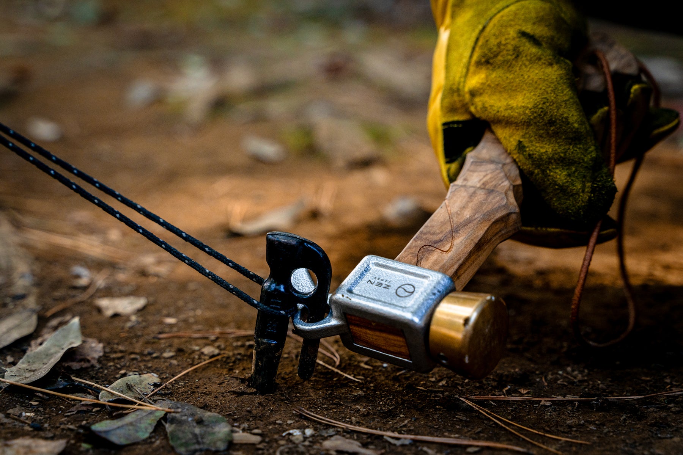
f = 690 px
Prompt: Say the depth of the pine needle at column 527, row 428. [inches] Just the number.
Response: 13.7

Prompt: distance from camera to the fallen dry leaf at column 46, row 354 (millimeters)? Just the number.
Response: 395

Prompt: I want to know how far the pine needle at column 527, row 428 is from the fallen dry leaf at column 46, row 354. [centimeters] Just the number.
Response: 26.7

